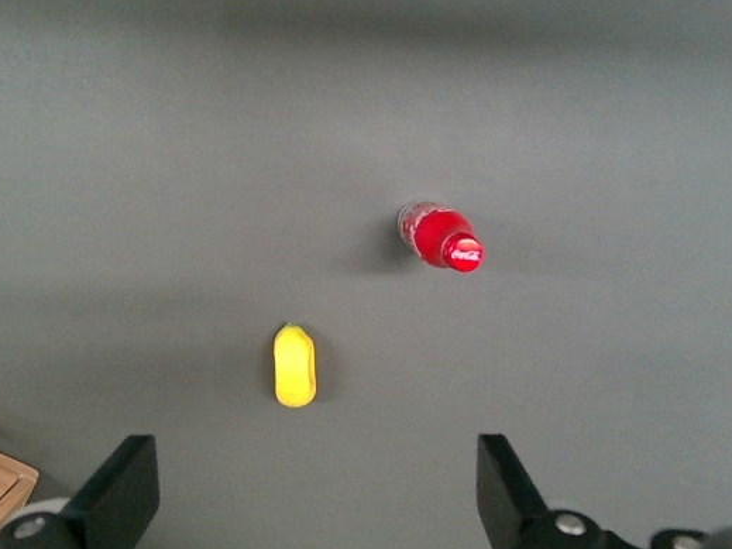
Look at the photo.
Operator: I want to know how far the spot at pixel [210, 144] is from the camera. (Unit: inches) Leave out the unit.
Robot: 22.3
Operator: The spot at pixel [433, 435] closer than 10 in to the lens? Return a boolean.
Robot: False
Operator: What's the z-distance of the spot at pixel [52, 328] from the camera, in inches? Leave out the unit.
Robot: 23.4
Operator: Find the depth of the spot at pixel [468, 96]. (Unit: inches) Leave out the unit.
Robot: 22.8
